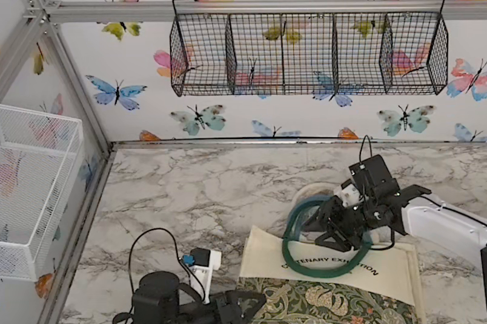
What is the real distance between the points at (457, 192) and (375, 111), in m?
0.30
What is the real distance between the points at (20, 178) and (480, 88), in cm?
107.1
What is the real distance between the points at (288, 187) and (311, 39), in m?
0.36
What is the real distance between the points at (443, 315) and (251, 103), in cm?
68.7
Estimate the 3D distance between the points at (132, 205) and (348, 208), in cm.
56.4
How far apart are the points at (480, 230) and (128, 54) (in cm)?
85.8
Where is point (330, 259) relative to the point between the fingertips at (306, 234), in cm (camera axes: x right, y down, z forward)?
4.8, 4.9, -1.4
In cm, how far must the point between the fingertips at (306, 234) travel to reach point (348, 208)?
12.4
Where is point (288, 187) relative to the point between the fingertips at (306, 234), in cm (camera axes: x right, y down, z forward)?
-4.4, -9.9, 20.9
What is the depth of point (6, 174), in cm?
90.0
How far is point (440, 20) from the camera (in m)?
0.94
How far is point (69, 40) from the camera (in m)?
1.03
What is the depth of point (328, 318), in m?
0.77
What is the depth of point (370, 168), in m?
0.79
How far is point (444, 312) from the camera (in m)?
0.94
